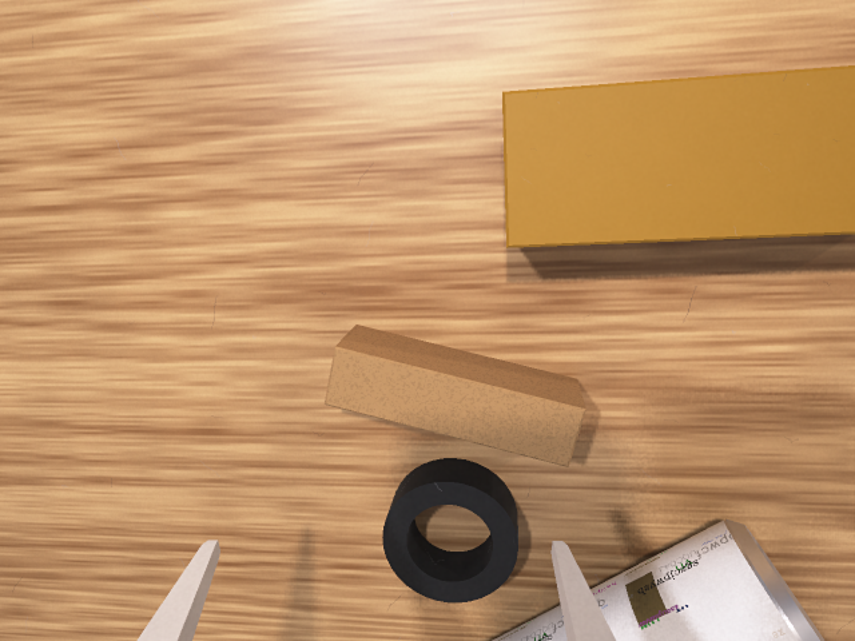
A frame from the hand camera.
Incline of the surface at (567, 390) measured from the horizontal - 90°
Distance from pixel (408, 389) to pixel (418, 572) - 3.1 in
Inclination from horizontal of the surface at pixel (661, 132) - 0°
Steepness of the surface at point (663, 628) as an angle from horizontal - 60°
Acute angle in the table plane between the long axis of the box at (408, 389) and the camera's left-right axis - 12°
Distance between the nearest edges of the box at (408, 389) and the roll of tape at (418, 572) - 0.9 in
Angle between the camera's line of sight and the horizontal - 74°
